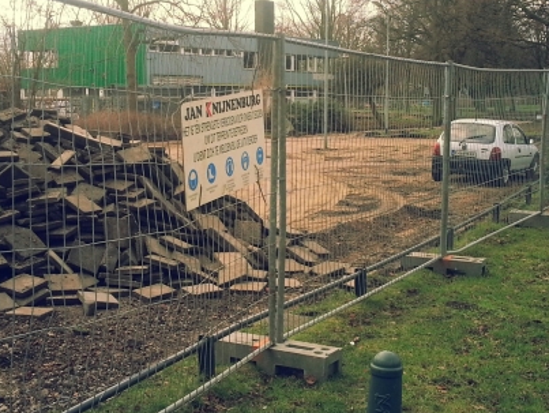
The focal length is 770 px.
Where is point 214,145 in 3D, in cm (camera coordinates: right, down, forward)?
(-35, -36, 449)

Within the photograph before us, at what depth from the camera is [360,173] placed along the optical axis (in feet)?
22.0

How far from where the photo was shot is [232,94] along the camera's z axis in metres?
4.63

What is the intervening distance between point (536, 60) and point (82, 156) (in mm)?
38393

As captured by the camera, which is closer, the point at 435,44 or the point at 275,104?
the point at 275,104

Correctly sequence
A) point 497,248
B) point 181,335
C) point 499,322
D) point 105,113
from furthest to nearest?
1. point 497,248
2. point 499,322
3. point 181,335
4. point 105,113

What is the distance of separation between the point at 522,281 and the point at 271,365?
3.77 meters

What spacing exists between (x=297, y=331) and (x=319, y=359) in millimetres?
534

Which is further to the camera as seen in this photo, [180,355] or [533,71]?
[533,71]

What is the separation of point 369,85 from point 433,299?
2153 mm

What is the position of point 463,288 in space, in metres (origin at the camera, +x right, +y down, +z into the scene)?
(1.86, 0.80, 7.66)

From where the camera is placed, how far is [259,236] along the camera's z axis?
19.4ft

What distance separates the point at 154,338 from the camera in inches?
182

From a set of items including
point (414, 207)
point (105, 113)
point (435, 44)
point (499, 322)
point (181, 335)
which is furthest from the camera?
point (435, 44)

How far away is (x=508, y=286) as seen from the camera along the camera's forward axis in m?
7.75

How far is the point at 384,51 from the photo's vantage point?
34480mm

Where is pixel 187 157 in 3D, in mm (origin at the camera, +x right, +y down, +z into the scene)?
(-487, -276, 4287)

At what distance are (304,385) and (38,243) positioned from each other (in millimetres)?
1980

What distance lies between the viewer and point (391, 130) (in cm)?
709

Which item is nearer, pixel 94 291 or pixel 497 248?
pixel 94 291

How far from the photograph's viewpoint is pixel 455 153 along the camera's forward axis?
26.9 ft

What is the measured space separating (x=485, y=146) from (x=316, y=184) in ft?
12.8

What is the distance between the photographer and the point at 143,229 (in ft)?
14.6
